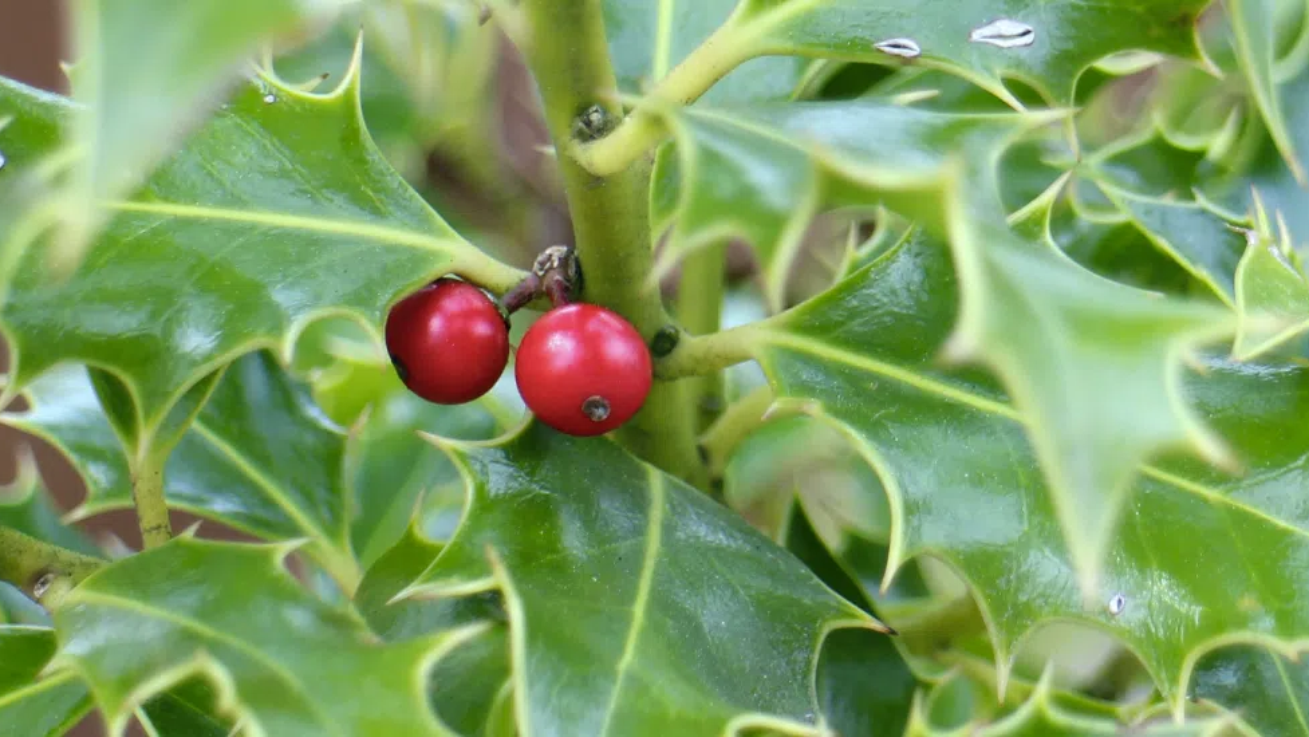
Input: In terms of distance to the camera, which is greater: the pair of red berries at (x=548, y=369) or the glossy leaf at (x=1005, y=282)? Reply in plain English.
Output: Looks like the pair of red berries.
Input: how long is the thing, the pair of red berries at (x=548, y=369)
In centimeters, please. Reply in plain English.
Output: I'd say 1.7 cm.
